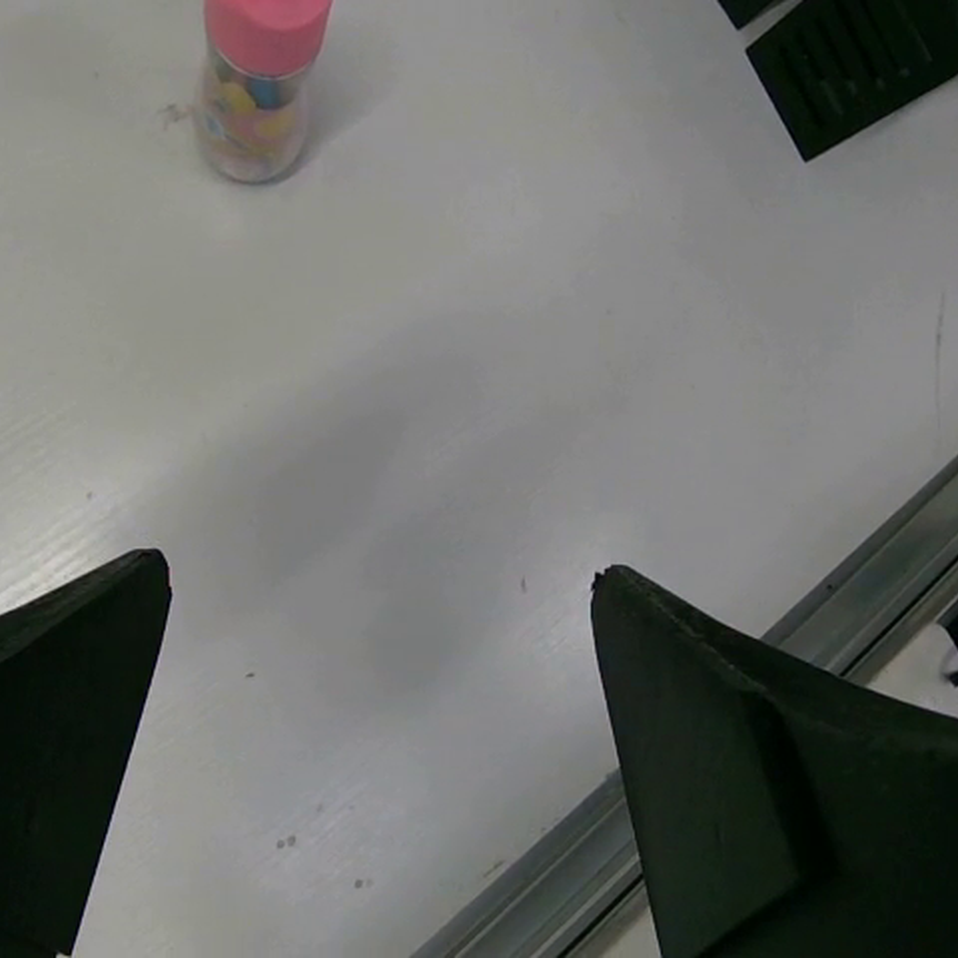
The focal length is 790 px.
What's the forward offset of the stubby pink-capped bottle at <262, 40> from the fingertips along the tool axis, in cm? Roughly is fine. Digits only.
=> 20
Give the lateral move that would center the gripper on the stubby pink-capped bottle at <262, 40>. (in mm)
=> 44 to the left
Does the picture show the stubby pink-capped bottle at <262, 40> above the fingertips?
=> yes
